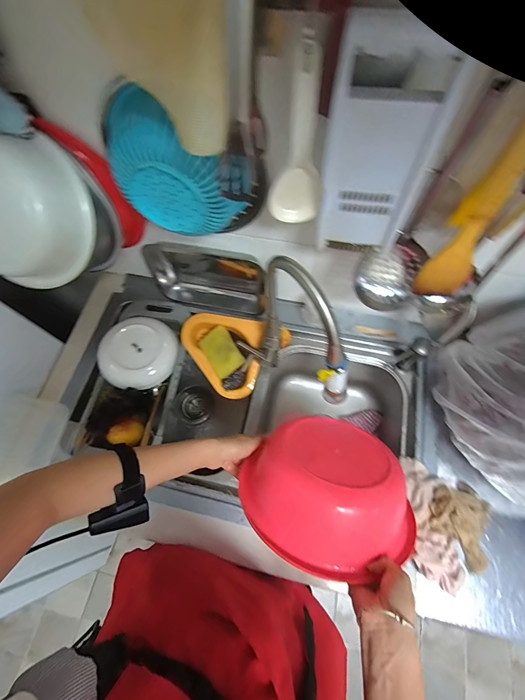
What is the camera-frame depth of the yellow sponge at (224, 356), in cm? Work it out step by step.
Edge pixels: (208, 331), (234, 373)
Real size parallel to the image plane ~ 11.7 cm
Size in pixels = sqrt((234 - 208)**2 + (373 - 331)**2) = 49 px
Focal length ~ 310 px
Depth = focal length * real size / size in pixels = 310 * 11.7 / 49 = 74.0 cm
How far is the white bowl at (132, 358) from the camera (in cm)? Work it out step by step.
Edge pixels: (97, 352), (178, 352)
Real size parallel to the image plane ~ 20.0 cm
Size in pixels = 178 - 97 = 81 px
Depth = focal length * real size / size in pixels = 310 * 20.0 / 81 = 76.5 cm
